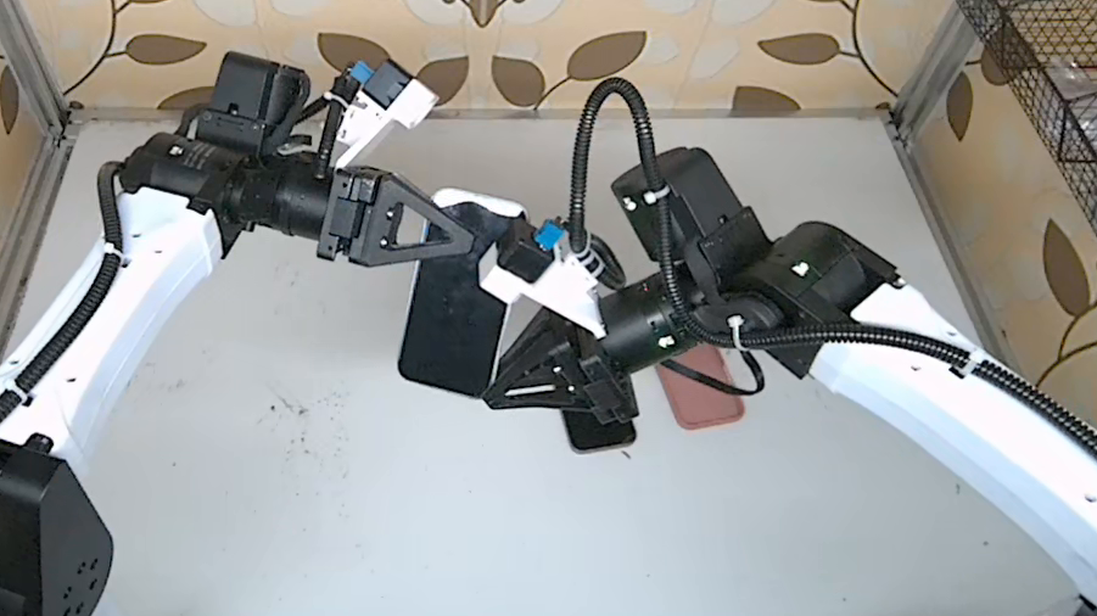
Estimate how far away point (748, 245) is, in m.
0.57
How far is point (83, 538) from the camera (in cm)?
46.9
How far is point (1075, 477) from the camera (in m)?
0.44
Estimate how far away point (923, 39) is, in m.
1.16
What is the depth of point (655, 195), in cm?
55.9
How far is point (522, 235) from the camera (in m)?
0.59
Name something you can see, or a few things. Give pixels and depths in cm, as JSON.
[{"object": "side wire basket", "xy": [1092, 11], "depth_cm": 87.9}]
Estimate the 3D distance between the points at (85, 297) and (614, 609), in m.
0.67
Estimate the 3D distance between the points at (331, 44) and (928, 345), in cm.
85.6
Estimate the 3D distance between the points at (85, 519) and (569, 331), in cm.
31.7
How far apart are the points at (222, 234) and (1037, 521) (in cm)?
47.6
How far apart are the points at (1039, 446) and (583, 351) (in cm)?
24.9
